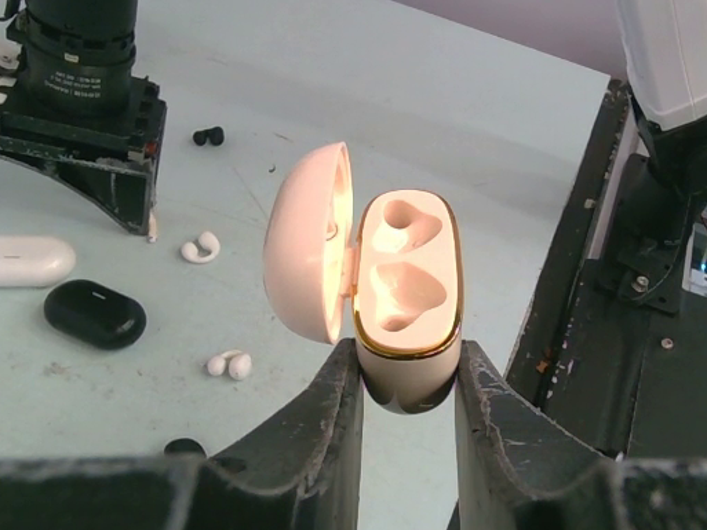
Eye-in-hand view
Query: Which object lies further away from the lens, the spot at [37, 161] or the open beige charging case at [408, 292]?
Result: The spot at [37, 161].
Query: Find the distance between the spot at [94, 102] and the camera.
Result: ~383mm.
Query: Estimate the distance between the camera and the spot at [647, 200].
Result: ~470mm.
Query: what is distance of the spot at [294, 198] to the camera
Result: ~122mm.
